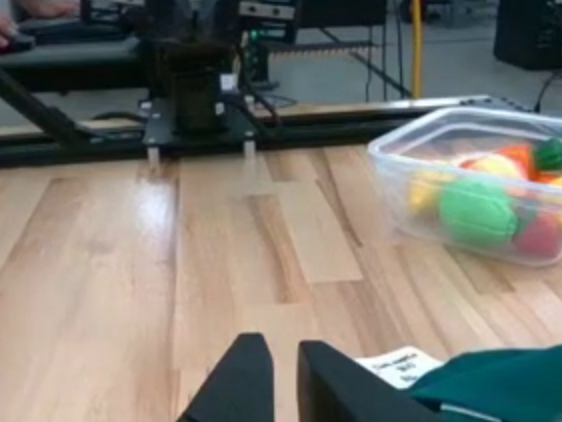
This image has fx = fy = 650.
**Looking at this photo, what's the depth of the surface at (55, 339)?**
It's roughly 0.402 m from the lens.

**How far are the surface at (549, 75) and the surface at (303, 227) from each other?**
They're about 4.867 m apart.

**Which object has the greater depth, the surface at (47, 87) or the surface at (549, 75)?**
The surface at (549, 75) is the farther one.

**Which one is closer up, the surface at (303, 227) or the surface at (451, 81)?**
The surface at (303, 227) is closest.

**Is the surface at (325, 403) nearer the camera than the surface at (401, 313), or is it the reverse?**
That's the surface at (325, 403).

**Please determine how far apart the surface at (401, 313) and the surface at (55, 339) are.**
They're about 0.226 m apart.

